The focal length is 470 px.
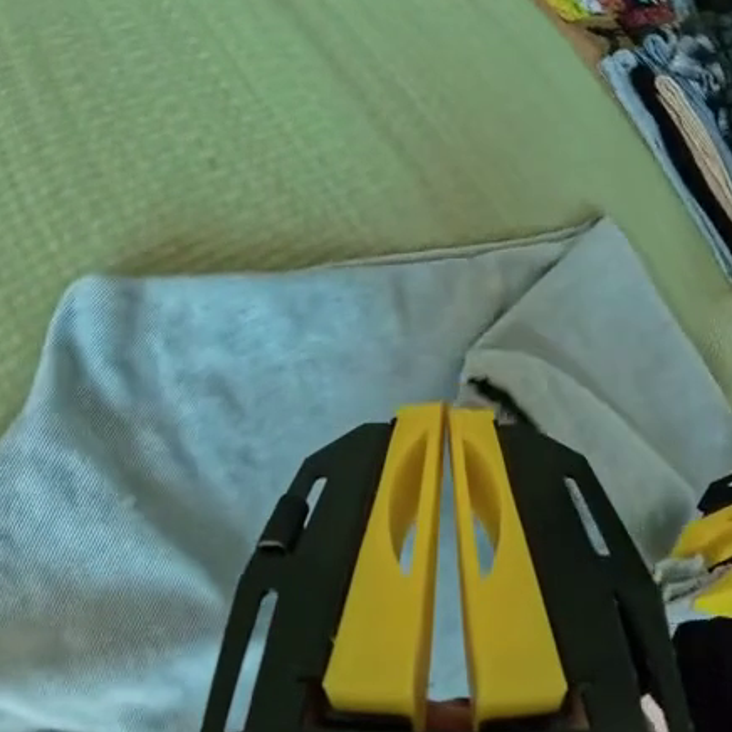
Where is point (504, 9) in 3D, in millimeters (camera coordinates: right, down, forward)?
(156, -473, 507)

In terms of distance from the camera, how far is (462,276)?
283mm

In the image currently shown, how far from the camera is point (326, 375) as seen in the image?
0.229 m

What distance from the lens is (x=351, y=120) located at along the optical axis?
306 millimetres

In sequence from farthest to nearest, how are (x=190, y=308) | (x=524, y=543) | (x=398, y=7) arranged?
(x=398, y=7) → (x=190, y=308) → (x=524, y=543)

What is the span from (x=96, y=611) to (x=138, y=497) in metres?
0.046

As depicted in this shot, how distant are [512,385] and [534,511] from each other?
0.195 metres

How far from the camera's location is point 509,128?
395mm

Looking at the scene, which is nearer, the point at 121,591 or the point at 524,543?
the point at 524,543

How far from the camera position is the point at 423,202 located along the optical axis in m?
0.310

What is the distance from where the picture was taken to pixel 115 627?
0.145 metres

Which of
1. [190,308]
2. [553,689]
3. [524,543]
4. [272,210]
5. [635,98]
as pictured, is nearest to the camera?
[553,689]

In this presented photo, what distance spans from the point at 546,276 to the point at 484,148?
0.129 meters

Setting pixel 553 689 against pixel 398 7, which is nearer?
pixel 553 689

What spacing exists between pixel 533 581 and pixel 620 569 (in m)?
0.017

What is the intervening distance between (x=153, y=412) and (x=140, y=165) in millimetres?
136

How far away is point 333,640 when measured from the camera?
66mm

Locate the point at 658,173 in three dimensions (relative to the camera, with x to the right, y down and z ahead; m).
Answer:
(0.407, -0.293, 0.570)

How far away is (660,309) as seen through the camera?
387mm

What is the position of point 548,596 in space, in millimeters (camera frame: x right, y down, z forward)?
(29, 38, 67)

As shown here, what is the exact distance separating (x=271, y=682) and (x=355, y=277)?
0.656 ft

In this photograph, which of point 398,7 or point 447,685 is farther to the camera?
point 398,7

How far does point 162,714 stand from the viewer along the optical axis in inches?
5.61
